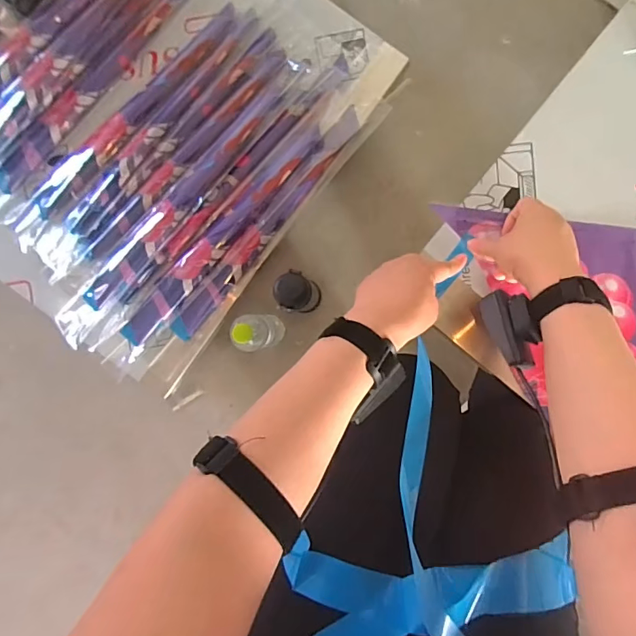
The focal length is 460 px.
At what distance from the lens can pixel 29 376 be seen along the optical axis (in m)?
1.044

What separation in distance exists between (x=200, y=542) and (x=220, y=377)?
0.738 metres

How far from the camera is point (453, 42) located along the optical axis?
93.4 centimetres

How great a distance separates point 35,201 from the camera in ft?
3.006

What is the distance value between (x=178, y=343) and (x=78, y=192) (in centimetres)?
33.1

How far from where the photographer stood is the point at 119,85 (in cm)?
89.9

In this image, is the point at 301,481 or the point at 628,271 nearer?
the point at 301,481

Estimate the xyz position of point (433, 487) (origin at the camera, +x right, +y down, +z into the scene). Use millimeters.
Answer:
(123, 177, 475)

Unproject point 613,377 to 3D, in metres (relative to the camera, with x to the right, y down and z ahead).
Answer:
(0.207, 0.042, 0.303)

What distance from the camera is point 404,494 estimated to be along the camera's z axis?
0.427 metres

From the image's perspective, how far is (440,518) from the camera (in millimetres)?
461

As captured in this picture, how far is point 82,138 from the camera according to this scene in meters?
0.905

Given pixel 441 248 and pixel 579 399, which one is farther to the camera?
pixel 441 248

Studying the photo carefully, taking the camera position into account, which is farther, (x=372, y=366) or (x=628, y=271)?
(x=628, y=271)

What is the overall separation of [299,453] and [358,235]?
27.48 inches

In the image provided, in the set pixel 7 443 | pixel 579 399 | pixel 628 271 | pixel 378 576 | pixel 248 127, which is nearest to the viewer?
pixel 579 399

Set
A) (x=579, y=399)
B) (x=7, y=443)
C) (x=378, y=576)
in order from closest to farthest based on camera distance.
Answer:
(x=579, y=399) < (x=378, y=576) < (x=7, y=443)

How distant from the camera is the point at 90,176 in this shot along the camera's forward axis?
2.929 ft

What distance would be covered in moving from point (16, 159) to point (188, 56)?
1.230 feet

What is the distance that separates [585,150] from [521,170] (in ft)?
0.254

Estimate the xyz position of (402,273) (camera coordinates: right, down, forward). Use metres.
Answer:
(0.080, -0.042, 0.426)

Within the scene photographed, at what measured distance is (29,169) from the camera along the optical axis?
919 millimetres

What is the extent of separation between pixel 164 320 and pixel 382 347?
0.596 m
